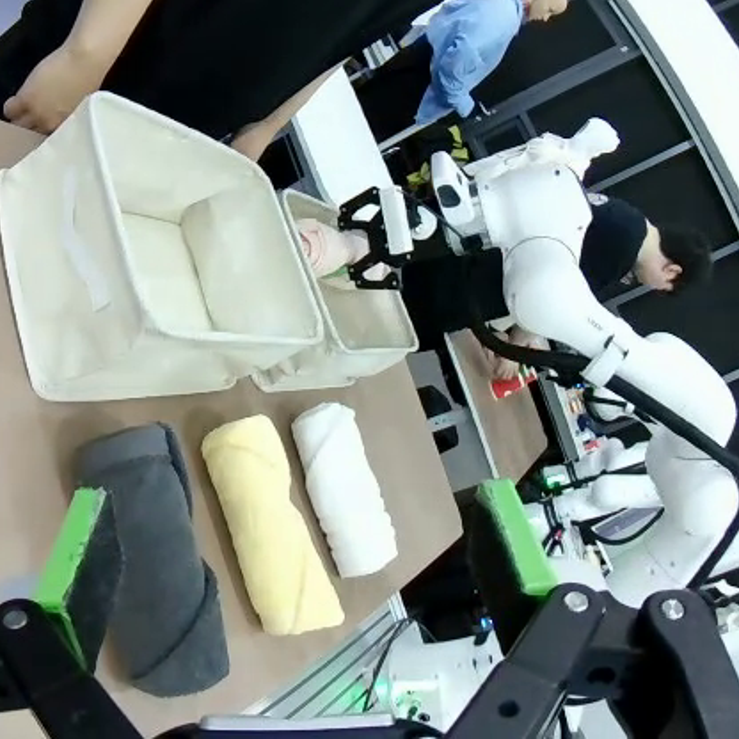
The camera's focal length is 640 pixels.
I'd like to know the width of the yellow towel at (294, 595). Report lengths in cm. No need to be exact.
Around 7 cm.
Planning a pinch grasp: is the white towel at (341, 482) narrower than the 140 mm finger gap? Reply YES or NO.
YES.
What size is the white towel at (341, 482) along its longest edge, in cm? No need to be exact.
Around 21 cm.
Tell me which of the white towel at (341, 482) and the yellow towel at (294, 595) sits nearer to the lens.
The yellow towel.
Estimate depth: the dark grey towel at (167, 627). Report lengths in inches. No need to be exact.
Around 16 in.
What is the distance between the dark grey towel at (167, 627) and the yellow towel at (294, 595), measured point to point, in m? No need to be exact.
Around 0.18 m.
